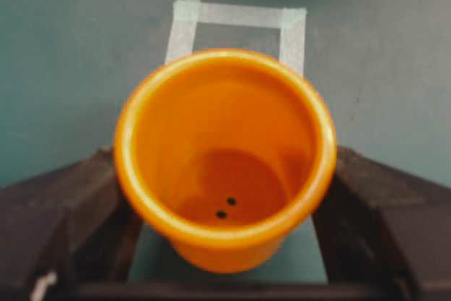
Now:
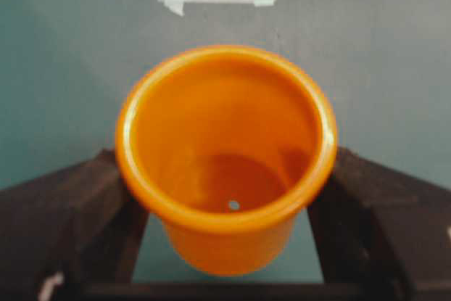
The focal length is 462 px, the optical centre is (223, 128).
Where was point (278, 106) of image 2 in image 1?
moved
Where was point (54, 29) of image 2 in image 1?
out of view
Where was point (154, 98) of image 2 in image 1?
moved
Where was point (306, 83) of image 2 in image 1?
moved
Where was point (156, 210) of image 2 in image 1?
moved
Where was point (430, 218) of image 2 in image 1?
on the gripper
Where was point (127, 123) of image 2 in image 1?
moved
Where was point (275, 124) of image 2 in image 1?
moved
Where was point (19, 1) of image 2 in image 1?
out of view
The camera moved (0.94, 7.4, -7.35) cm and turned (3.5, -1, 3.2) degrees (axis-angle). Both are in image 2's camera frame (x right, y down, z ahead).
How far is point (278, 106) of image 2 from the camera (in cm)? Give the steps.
In image 1: it moved, so can't triangulate
Depth ≈ 13.6 cm
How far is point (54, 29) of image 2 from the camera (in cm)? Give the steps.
In image 1: out of view, so can't triangulate
Depth ≈ 24.7 cm
